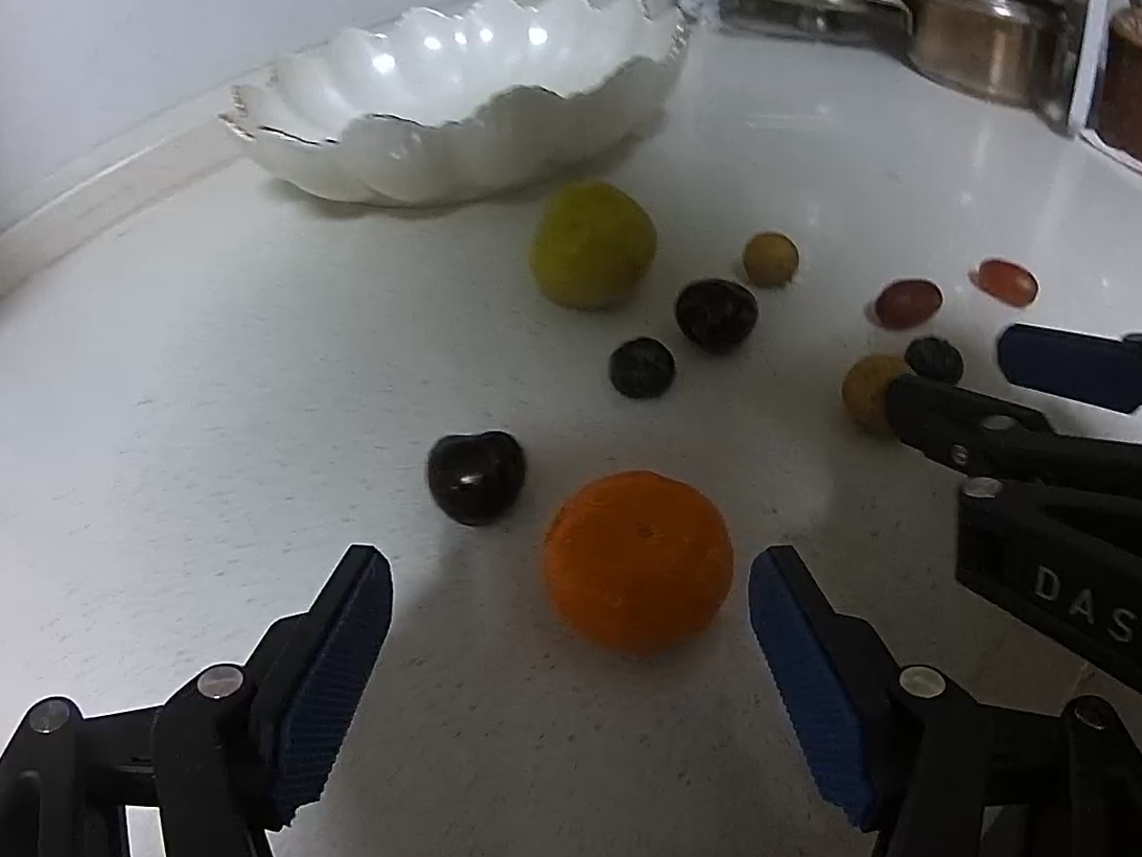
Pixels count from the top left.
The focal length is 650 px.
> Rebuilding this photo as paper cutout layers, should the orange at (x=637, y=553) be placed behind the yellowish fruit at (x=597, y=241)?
no
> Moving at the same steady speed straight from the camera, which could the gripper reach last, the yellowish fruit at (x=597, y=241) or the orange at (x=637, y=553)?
the yellowish fruit
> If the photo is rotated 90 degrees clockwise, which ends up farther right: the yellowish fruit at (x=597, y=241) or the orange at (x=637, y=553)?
the yellowish fruit
